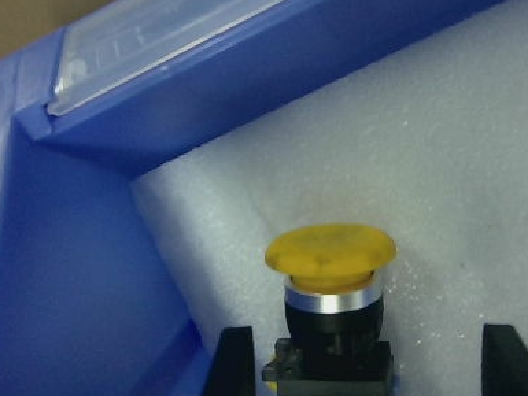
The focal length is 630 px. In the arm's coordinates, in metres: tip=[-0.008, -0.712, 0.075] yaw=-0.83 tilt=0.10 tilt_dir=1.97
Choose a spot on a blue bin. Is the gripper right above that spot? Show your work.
Blue bin: pixel (73, 332)
Where the gripper would land: (367, 328)
Error right in the picture ≈ -0.079 m
Error up in the picture ≈ 0.004 m
Picture right, in the arm's axes = (cos(yaw), sin(yaw)) = (cos(-0.83), sin(-0.83)) = (0.675, -0.738)
Picture up, in the arm's axes = (-sin(yaw), cos(yaw)) = (0.738, 0.675)
Move = error right × picture right + error up × picture up = -0.079 × (0.675, -0.738) + 0.004 × (0.738, 0.675) = (-0.050, 0.061) m
Target = tip + move = (-0.008, -0.712) + (-0.050, 0.061) = (-0.058, -0.651) m
Length of the move = √((-0.050)² + 0.061²) = 0.079 m
Lined up (within 0.02 m)? 0.079 ≥ 0.02, so no
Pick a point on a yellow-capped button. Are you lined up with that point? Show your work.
Yellow-capped button: pixel (329, 259)
Where the gripper would land: (367, 328)
Error right in the picture ≈ -0.011 m
Error up in the picture ≈ 0.019 m
Picture right, in the arm's axes = (cos(yaw), sin(yaw)) = (cos(-0.83), sin(-0.83)) = (0.675, -0.738)
Picture up, in the arm's axes = (-sin(yaw), cos(yaw)) = (0.738, 0.675)
Move = error right × picture right + error up × picture up = -0.011 × (0.675, -0.738) + 0.019 × (0.738, 0.675) = (0.007, 0.021) m
Target = tip + move = (-0.008, -0.712) + (0.007, 0.021) = (-0.001, -0.691) m
Length of the move = √(0.007² + 0.021²) = 0.022 m
Lined up (within 0.02 m)? 0.022 ≥ 0.02, so no
